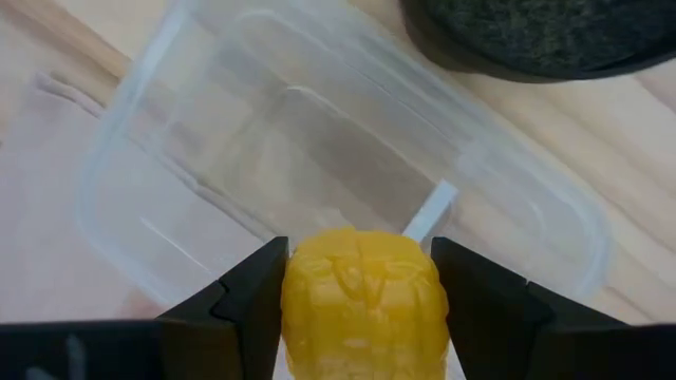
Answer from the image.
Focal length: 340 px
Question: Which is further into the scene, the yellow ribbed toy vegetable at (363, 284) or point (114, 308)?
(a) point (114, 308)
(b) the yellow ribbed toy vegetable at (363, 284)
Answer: a

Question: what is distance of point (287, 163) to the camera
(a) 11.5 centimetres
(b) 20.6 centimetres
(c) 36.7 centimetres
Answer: b

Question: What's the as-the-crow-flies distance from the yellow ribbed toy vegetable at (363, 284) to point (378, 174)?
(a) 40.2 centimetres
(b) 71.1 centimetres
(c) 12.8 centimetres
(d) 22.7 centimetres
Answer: c

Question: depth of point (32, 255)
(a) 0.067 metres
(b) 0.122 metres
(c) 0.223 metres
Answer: c

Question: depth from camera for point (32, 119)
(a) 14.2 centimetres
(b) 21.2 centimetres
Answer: b

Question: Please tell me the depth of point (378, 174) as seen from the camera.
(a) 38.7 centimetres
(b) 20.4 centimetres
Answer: b

